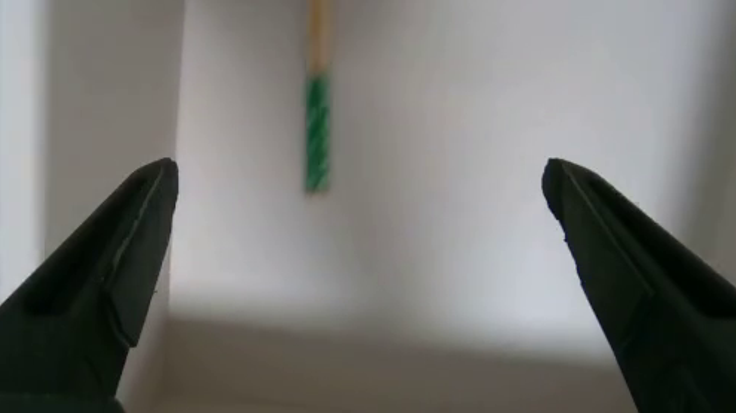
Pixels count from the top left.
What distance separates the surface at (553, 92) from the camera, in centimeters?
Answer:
Its depth is about 29.9 cm.
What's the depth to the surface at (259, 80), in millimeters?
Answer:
That's 288 mm.
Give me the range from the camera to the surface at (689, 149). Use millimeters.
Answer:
About 305 mm.
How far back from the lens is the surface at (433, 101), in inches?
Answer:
The camera is 11.8 in from the surface at (433, 101).
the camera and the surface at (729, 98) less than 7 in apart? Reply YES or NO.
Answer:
NO
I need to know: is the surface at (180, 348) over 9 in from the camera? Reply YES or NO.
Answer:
YES
